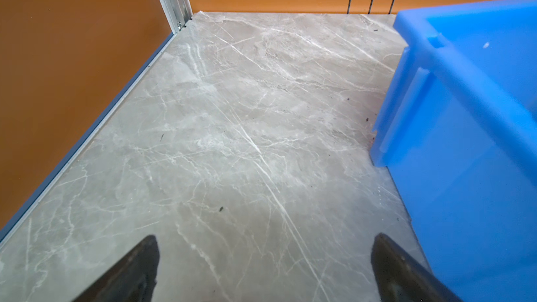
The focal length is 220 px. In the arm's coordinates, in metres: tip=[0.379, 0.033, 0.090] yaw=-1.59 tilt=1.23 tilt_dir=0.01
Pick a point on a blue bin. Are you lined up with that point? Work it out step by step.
Blue bin: at (481, 145)
Where the gripper would land if it went straight down: (273, 285)
Offset right in the picture ≈ 0.098 m
Offset up in the picture ≈ 0.032 m
Picture right, in the arm's axes = (cos(yaw), sin(yaw)) = (cos(-1.59), sin(-1.59)) = (-0.019, -1.000)
Picture up, in the arm's axes = (-sin(yaw), cos(yaw)) = (1.000, -0.019)
Move = offset right · picture right + offset up · picture up = 0.098 · (-0.019, -1.000) + 0.032 · (1.000, -0.019) = (0.030, -0.099) m
Goal = tip + move = (0.379, 0.033) + (0.030, -0.099) = (0.409, -0.066) m
Distance to move = √(0.030² + (-0.099)²) = 0.103 m
Lined up (within 0.02 m)? 0.103 ≥ 0.02, so no
